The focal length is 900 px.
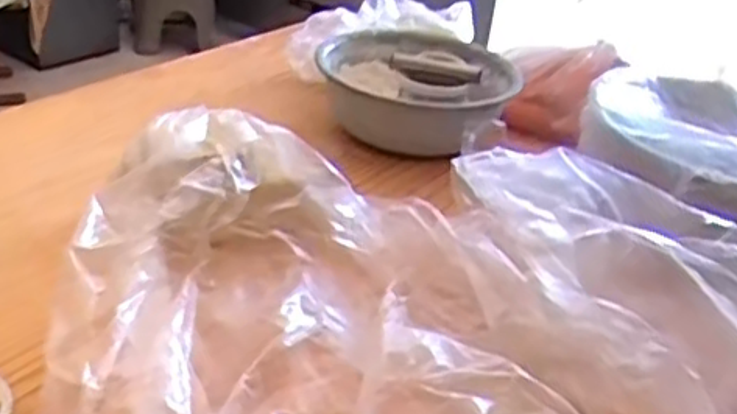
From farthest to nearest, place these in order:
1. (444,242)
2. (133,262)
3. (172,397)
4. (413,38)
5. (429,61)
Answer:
(413,38) → (429,61) → (444,242) → (133,262) → (172,397)

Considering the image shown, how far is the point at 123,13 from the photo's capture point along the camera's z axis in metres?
2.002

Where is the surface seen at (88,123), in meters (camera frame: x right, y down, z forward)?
(-0.258, -0.077, 0.819)

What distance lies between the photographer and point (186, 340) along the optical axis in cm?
57.6

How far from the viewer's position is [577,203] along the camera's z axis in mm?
609

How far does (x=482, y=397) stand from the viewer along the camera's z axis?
0.493 metres

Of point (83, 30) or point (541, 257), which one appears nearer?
point (541, 257)

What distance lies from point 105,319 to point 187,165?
14.8cm

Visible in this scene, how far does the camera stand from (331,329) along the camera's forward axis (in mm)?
601

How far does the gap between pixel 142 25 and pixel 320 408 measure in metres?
1.635

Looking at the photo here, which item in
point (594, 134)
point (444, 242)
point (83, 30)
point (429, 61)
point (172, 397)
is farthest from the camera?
point (83, 30)

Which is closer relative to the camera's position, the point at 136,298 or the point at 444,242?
the point at 136,298

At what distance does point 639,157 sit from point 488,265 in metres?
0.151

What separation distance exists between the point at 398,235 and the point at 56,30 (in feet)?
4.802

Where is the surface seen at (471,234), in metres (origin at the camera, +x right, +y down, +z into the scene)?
(0.073, 0.019, 0.636)

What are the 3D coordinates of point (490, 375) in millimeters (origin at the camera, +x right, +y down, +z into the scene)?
(68, 95, 502)

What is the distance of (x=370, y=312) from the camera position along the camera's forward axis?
2.053ft

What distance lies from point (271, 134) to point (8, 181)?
214 millimetres

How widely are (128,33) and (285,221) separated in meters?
1.501

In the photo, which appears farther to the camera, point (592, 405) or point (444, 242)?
point (444, 242)

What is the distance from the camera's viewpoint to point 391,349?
20.77 inches

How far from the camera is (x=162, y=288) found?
605 millimetres

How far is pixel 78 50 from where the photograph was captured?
194.5 cm
